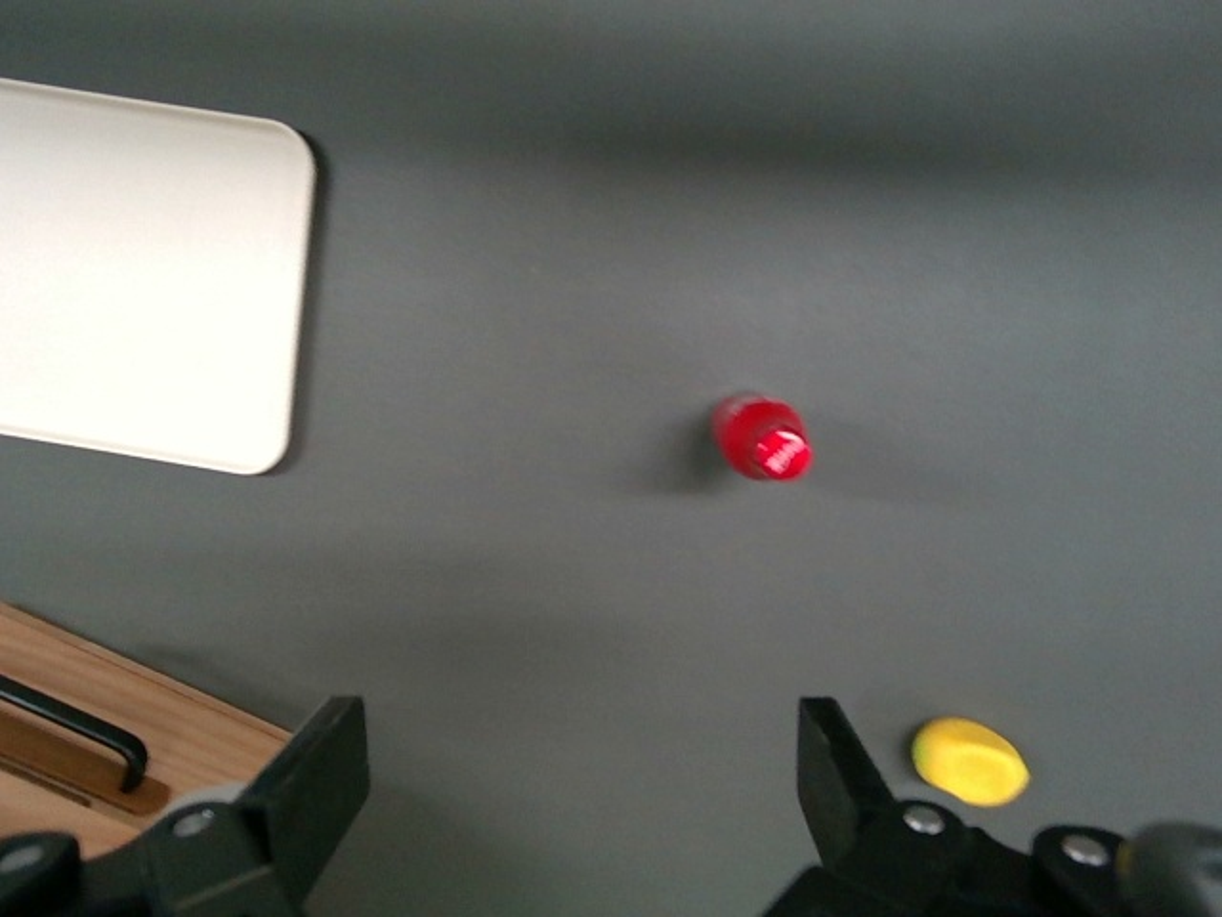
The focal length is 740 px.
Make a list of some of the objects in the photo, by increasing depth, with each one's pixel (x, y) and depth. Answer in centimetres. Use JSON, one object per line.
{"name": "red bottle", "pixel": [758, 436], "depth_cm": 39.7}
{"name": "wooden drawer box", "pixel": [52, 778], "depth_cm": 46.6}
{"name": "white tray", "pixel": [153, 256], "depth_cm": 56.2}
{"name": "yellow lemon", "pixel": [965, 759], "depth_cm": 56.4}

